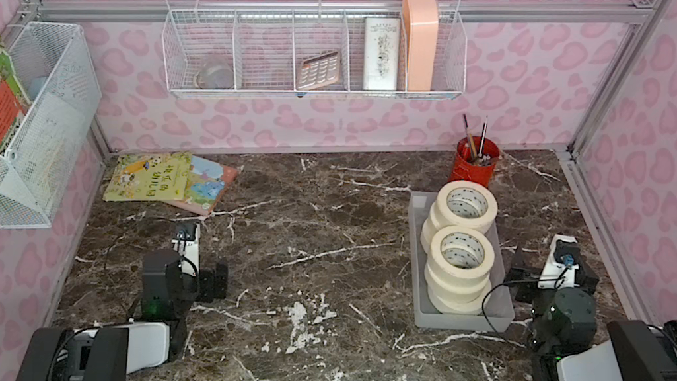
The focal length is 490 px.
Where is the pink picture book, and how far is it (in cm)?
(208, 180), 116.2 cm
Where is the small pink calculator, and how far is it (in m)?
(321, 71), 0.958 m
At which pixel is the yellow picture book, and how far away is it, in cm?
(138, 176), 118.4 cm
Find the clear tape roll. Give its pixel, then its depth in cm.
(208, 77), 95.0 cm
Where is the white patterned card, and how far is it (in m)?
(381, 71), 0.954 m
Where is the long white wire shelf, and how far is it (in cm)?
(214, 42), 100.8 cm
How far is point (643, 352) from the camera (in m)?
0.499
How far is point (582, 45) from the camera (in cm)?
105.8
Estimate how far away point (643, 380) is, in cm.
48.7
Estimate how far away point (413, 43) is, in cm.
85.0
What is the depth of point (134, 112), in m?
1.188
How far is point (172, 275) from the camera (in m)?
0.751
